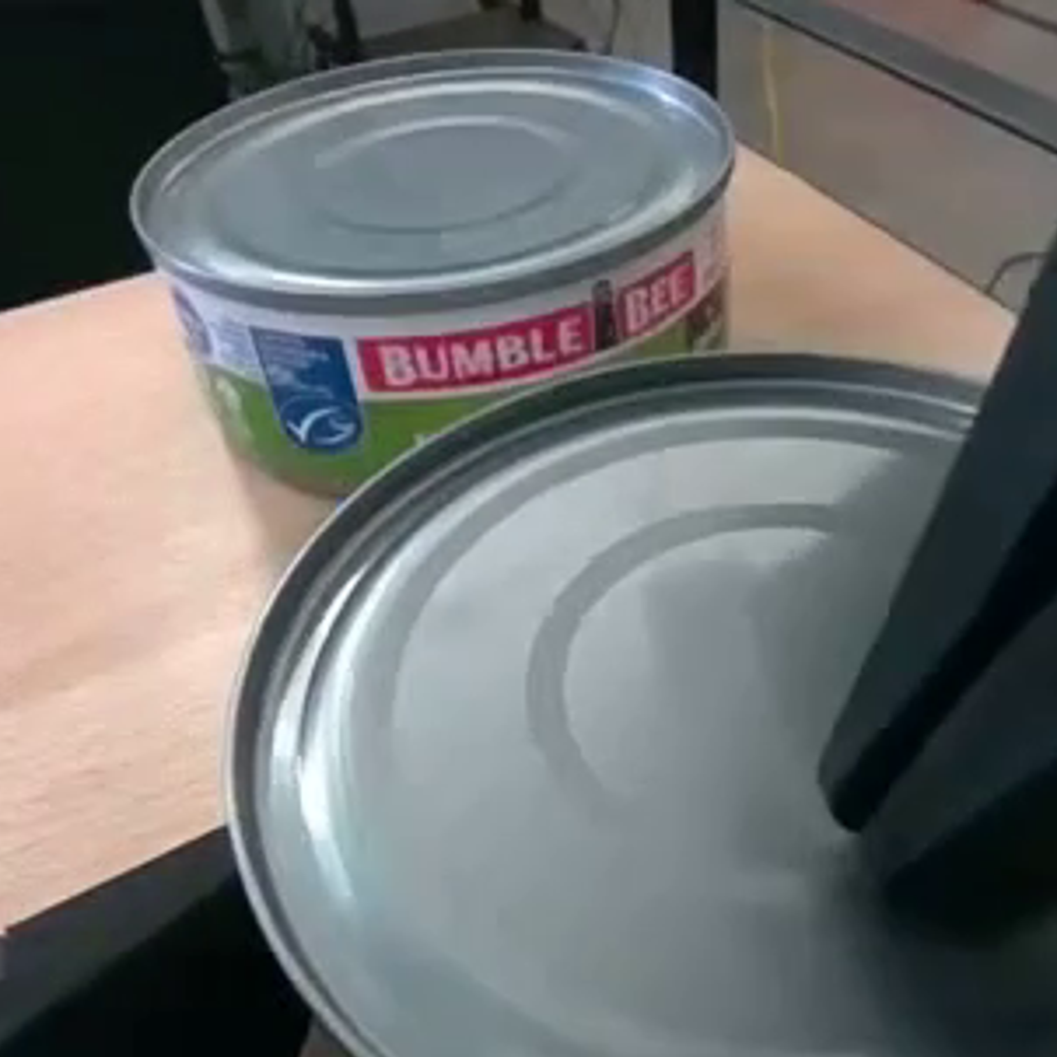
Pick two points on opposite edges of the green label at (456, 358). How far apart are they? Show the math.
True size ~ 7.5 cm
Edges: (208, 396), (721, 319)
Size in the image = sqrt((721 - 208)**2 + (396 - 319)**2) = 519 px
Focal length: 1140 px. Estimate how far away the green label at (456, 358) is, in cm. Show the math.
Distance from the camera = focal length * true size / size in the image = 1140 * 7.5 / 519 = 16.5 cm
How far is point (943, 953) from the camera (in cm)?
7.8
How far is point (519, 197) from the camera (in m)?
0.158
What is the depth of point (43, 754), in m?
0.131
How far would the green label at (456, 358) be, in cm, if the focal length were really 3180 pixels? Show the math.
Distance from the camera = focal length * true size / size in the image = 3180 * 7.5 / 519 = 46.0 cm
